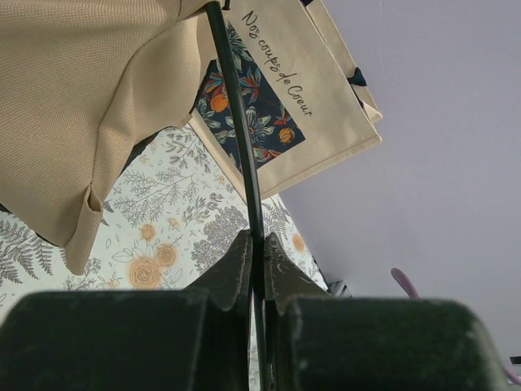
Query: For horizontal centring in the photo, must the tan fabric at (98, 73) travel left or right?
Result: right
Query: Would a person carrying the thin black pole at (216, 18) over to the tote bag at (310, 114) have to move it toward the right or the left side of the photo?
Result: right
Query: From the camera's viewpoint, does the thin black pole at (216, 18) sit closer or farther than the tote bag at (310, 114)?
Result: closer
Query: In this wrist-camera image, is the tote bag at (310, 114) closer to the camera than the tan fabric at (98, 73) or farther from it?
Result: farther
